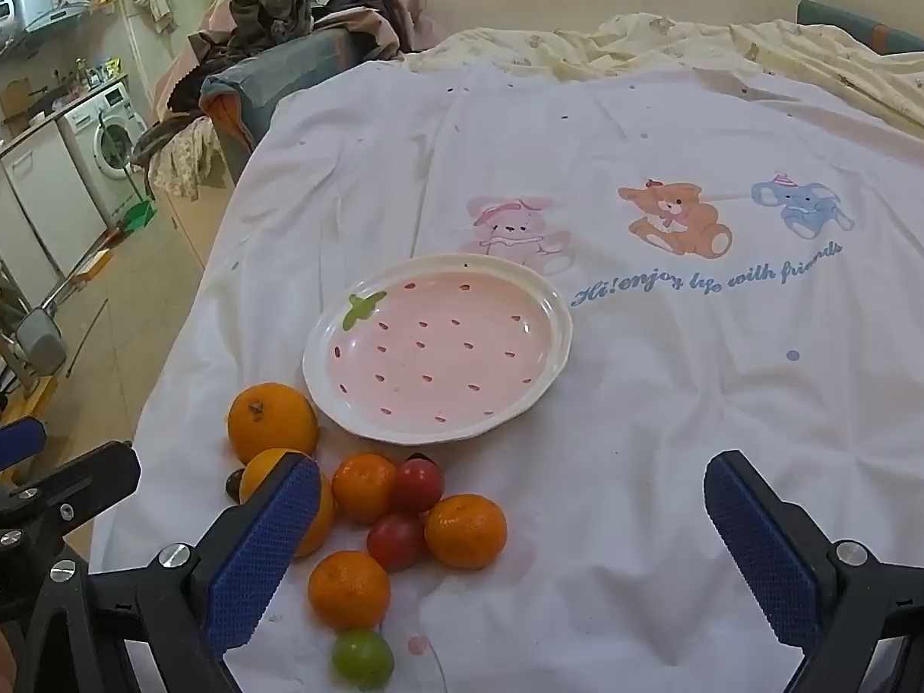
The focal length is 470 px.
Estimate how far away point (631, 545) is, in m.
0.21
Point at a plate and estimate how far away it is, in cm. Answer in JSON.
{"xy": [444, 347], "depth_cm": 36.3}
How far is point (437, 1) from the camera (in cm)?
130.3
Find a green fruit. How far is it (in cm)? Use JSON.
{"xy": [364, 659], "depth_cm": 16.7}
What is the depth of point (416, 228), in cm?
47.1
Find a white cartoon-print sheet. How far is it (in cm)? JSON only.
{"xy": [790, 282], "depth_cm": 35.7}
